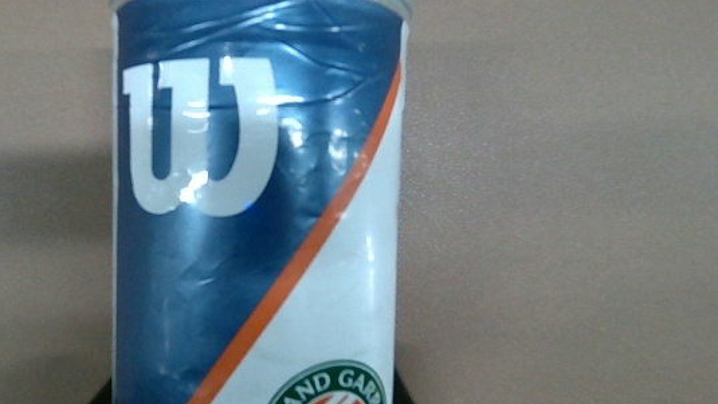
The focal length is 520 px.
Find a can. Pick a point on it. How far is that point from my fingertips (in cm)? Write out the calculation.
Where the fingertips would meet: pixel (257, 379), depth ≈ 16.4 cm
Can: pixel (259, 59), depth ≈ 10.1 cm
Ahead = object depth - fingertip depth = 10.1 - 16.4 = -6.3 cm
Right of the fingertips ≈ 0.5 cm
Down from the fingertips ≈ -8.5 cm
Straight-line distance = √(ahead² + right² + down²) = √((-6.3)² + 0.5² + (-8.5)²) = 10.6 cm
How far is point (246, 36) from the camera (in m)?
0.10
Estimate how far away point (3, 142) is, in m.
0.17
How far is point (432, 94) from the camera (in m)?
0.17
